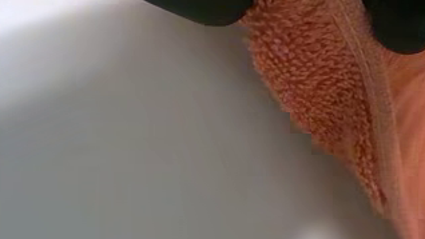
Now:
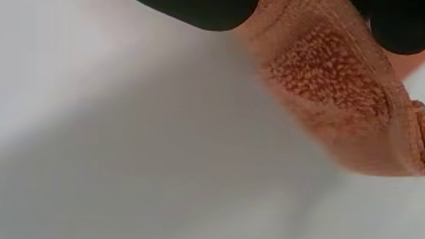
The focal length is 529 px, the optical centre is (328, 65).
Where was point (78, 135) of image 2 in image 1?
out of view
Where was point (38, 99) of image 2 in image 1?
out of view
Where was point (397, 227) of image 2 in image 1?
out of view
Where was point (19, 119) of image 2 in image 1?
out of view
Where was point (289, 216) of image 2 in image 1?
out of view
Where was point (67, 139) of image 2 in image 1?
out of view
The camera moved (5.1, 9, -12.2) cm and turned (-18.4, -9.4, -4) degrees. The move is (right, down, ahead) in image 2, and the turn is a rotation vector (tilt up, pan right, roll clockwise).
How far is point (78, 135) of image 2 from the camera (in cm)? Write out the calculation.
In image 1: out of view, so can't triangulate
Estimated depth ≈ 18.8 cm
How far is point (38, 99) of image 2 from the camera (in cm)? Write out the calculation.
In image 1: out of view, so can't triangulate
Estimated depth ≈ 18.5 cm
